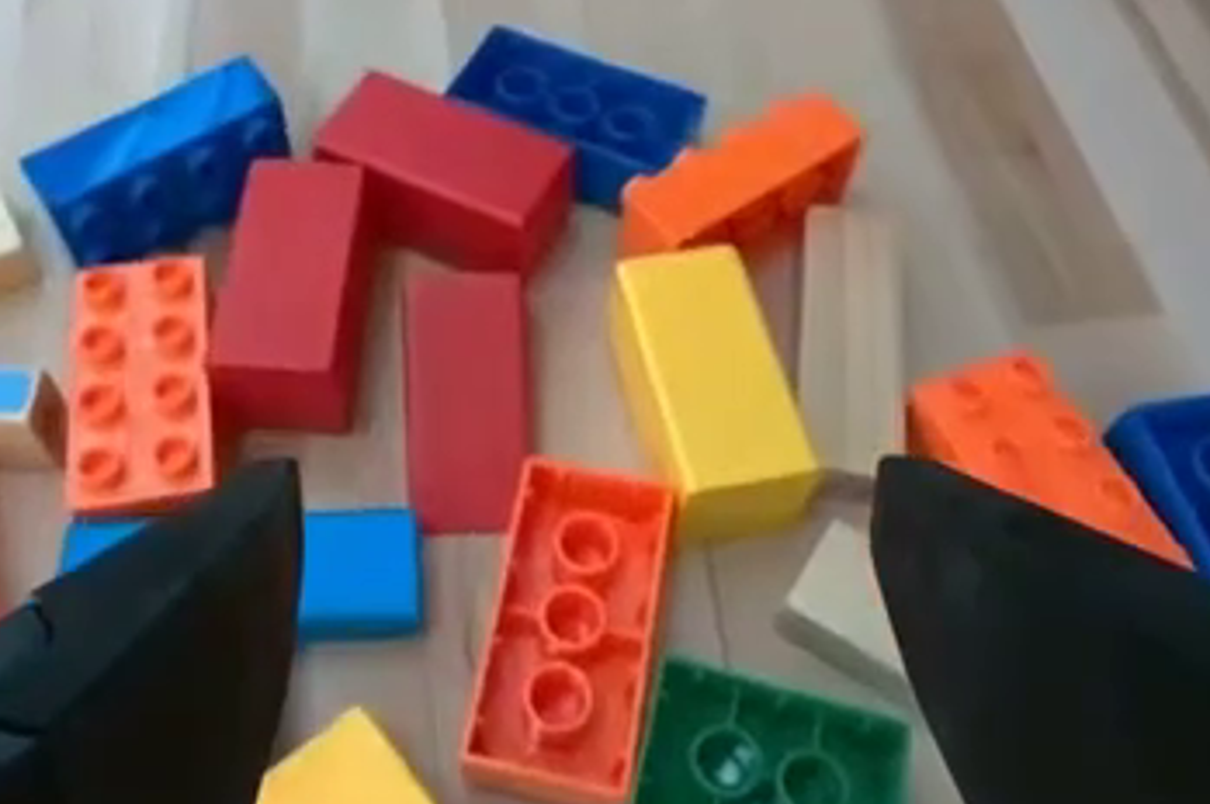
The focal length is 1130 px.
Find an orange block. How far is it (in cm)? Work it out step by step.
Pixel: (736, 188)
Edges: (623, 249), (857, 127)
Apparent size = sqrt((857 - 623)^2 + (249 - 127)^2) = 264 px
Real size ≈ 6.7 cm
Depth = focal length * real size / apparent size = 1130 * 6.7 / 264 = 28.7 cm
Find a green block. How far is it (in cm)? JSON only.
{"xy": [767, 791], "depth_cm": 20.7}
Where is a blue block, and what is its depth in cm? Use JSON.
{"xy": [1208, 452], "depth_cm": 24.5}
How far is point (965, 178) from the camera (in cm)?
31.4
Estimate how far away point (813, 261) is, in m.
0.280
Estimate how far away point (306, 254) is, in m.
0.262
